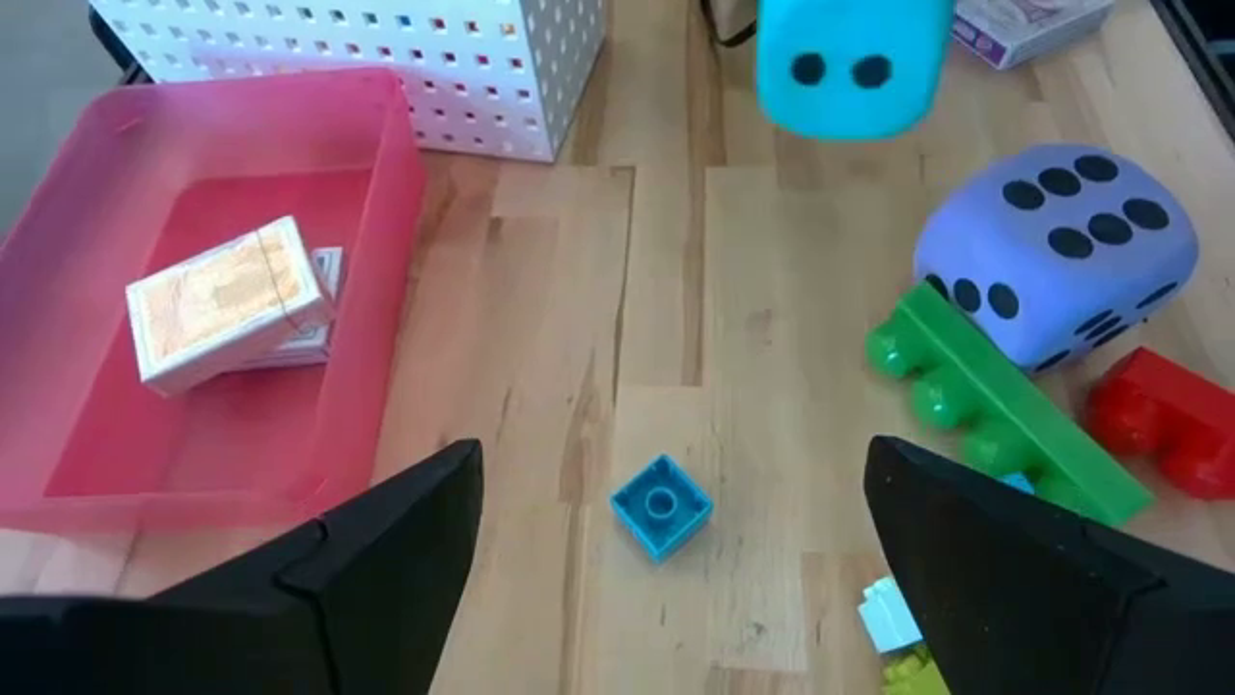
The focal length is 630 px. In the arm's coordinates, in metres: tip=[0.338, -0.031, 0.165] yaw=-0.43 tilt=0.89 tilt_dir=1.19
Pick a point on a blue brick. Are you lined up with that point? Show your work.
Blue brick: at (664, 506)
Going straight down, the gripper lands at: (675, 615)
Error right in the picture ≈ -0.003 m
Error up in the picture ≈ 0.043 m
Picture right, in the arm's axes = (cos(yaw), sin(yaw)) = (cos(-0.43), sin(-0.43)) = (0.909, -0.417)
Picture up, in the arm's axes = (-sin(yaw), cos(yaw)) = (0.417, 0.909)
Move = error right * picture right + error up * picture up = -0.003 * (0.909, -0.417) + 0.043 * (0.417, 0.909) = (0.015, 0.040) m
Goal = tip + move = (0.338, -0.031) + (0.015, 0.040) = (0.353, 0.009) m
Length of the move = sqrt(0.015^2 + 0.040^2) = 0.043 m
Lined up (within 0.02 m)? 0.043 >= 0.02, so no
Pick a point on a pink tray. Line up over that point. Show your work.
Pink tray: at (365, 230)
Going straight down, the gripper lands at: (675, 615)
Error right in the picture ≈ -0.140 m
Error up in the picture ≈ 0.161 m
Picture right, in the arm's axes = (cos(yaw), sin(yaw)) = (cos(-0.43), sin(-0.43)) = (0.909, -0.417)
Picture up, in the arm's axes = (-sin(yaw), cos(yaw)) = (0.417, 0.909)
Move = error right * picture right + error up * picture up = -0.140 * (0.909, -0.417) + 0.161 * (0.417, 0.909) = (-0.060, 0.205) m
Goal = tip + move = (0.338, -0.031) + (-0.060, 0.205) = (0.278, 0.174) m
Length of the move = sqrt((-0.060)^2 + 0.205^2) = 0.214 m
Lined up before moving (within 0.02 m)? 0.214 >= 0.02, so no
